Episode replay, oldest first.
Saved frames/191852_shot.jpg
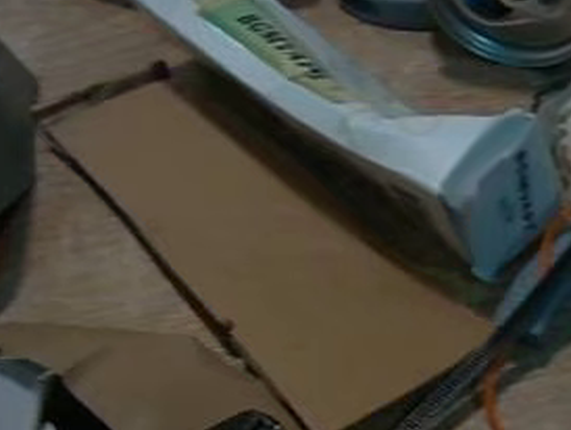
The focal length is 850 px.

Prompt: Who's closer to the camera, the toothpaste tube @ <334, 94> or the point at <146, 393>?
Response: The point at <146, 393>

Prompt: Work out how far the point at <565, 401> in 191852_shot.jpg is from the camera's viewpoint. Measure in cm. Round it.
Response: ~15 cm

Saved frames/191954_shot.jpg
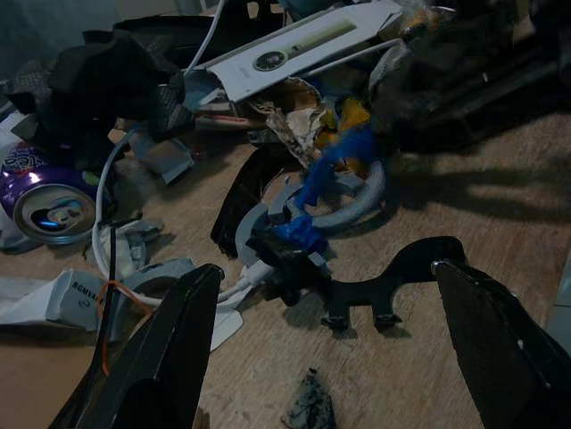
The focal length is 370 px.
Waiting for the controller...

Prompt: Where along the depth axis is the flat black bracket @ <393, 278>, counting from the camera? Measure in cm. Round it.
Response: ~19 cm

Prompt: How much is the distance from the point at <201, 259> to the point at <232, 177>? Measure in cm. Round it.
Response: ~8 cm

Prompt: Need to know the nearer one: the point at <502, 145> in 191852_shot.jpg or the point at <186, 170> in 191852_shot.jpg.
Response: The point at <502, 145> in 191852_shot.jpg

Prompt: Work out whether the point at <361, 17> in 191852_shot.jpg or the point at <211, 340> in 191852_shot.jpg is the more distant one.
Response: The point at <361, 17> in 191852_shot.jpg

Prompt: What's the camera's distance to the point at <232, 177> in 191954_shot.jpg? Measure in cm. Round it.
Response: ~28 cm

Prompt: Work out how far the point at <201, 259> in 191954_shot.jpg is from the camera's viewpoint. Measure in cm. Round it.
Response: ~23 cm

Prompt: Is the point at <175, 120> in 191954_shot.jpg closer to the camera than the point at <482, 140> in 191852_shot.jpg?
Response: No

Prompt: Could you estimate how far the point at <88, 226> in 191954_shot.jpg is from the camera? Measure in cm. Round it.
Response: ~26 cm

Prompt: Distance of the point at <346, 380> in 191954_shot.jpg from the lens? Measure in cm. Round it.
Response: ~16 cm

